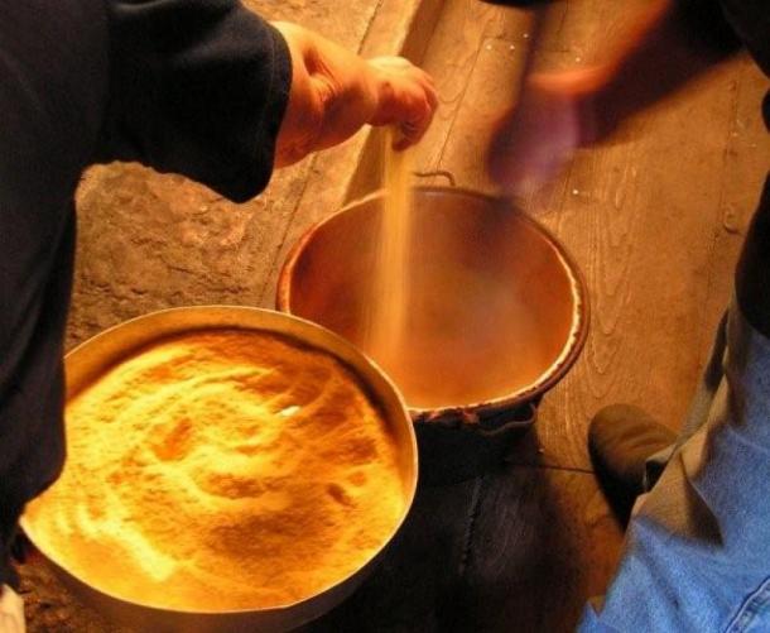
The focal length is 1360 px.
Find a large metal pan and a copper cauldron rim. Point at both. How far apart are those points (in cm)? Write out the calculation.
Large metal pan: pixel (260, 321), depth: about 144.5 cm
Copper cauldron rim: pixel (503, 399), depth: about 154.7 cm
Gap across the image: about 28.2 cm
Depth gap = 154.7 - 144.5 = 10.2 cm
Distance = sqrt(gap across the image^2 + depth gap^2) = sqrt(28.2^2 + 10.2^2) = 30.0 cm
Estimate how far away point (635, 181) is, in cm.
230.3
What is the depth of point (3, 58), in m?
0.961
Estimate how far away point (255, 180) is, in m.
1.217
